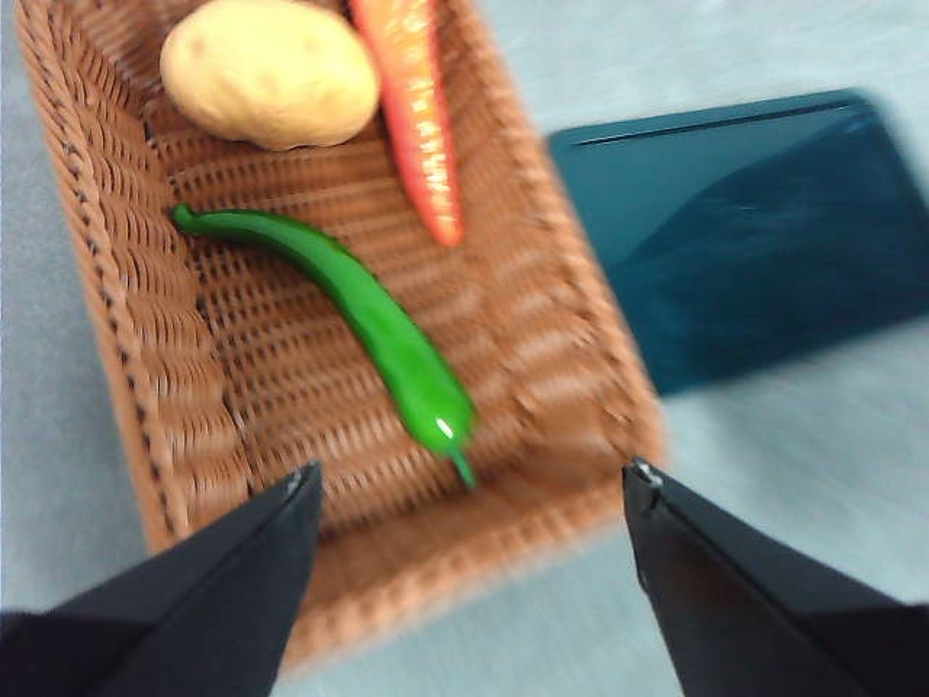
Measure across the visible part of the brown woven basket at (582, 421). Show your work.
True span ≈ 20.0 cm
Edges: (99, 347), (577, 225)
Span in the image = √((577 - 99)² + (347 - 225)²) = 493 px
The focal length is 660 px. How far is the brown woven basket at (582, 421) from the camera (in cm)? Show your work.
Distance = focal length × true span / span in the image = 660 × 20.0 / 493 = 26.8 cm
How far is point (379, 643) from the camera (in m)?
0.284
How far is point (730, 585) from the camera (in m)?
0.089
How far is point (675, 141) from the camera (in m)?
0.406
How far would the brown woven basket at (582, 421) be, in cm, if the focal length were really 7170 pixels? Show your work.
Distance = focal length × true span / span in the image = 7170 × 20.0 / 493 = 290.9 cm
